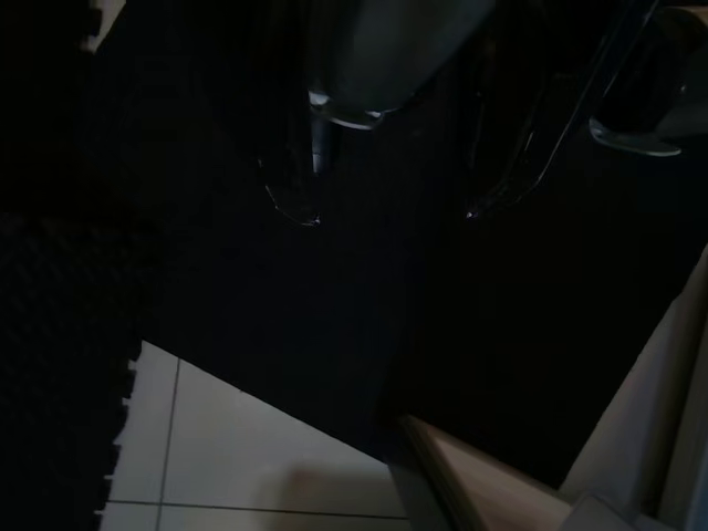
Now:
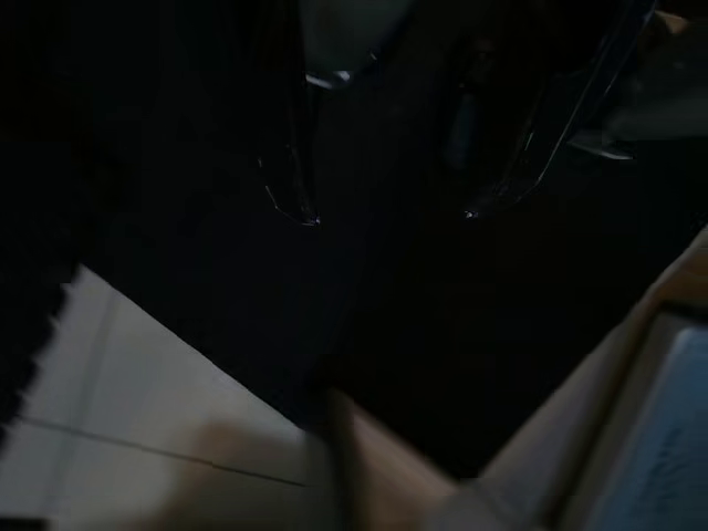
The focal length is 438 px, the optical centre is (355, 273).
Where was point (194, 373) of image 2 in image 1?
[267, 425]
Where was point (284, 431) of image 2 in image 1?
[367, 468]
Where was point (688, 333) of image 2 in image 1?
out of view
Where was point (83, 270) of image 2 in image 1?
[144, 345]
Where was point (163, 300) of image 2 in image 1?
[225, 360]
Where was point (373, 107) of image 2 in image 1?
[396, 132]
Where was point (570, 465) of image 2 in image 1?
[657, 447]
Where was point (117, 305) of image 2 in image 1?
[183, 374]
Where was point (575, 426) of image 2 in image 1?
[655, 406]
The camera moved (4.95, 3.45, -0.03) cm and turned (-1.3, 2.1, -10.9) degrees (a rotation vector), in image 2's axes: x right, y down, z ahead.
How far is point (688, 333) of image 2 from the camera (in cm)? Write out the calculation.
In image 1: out of view, so can't triangulate
Depth by eye ≈ 68.5 cm
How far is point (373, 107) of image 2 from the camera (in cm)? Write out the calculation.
In image 1: (396, 132)
Lens distortion: small
Without the rotation = (396, 132) rotated by (1.3, -2.1, 10.9) degrees = (407, 130)
Disparity in x = 407 − 373 = 34 px
Pixels from centre = 407 − 355 = 52 px
Depth = (focal length × move right − pixels from centre × move ahead) ÷ disparity = (438 × 4.95 − 52 × (-0.03)) ÷ 34 = (2168.1 − (-1.56)) ÷ 34 = 2169.66 ÷ 34 = 63.8 cm
